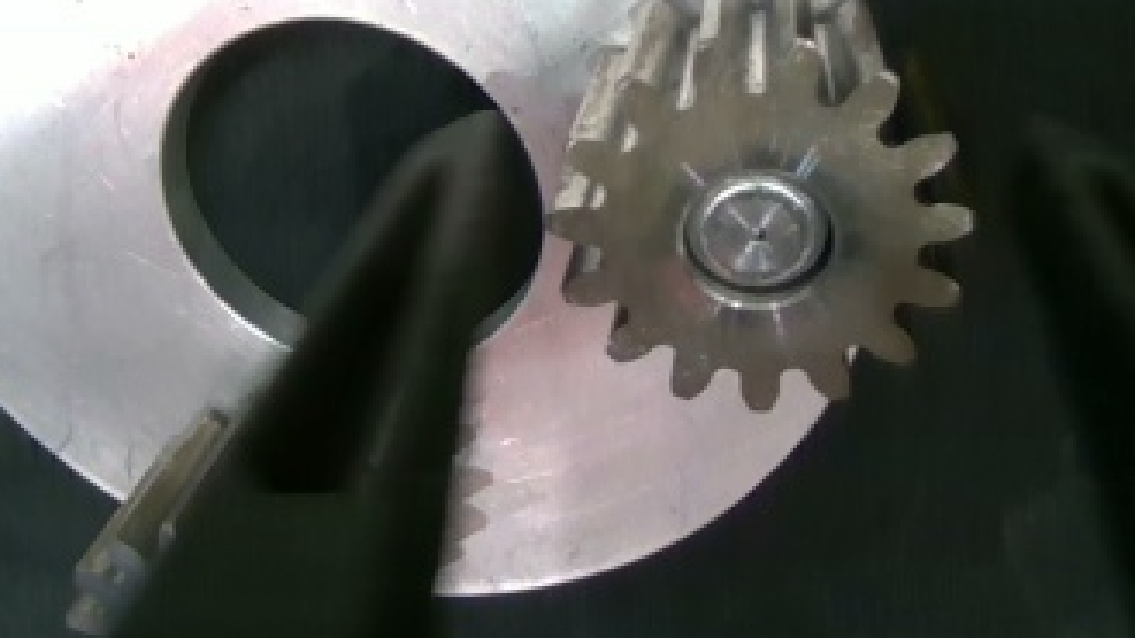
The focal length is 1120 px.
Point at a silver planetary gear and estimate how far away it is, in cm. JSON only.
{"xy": [743, 215], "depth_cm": 10.6}
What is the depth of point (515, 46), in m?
0.138
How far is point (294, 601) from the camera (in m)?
0.070
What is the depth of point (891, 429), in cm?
16.3
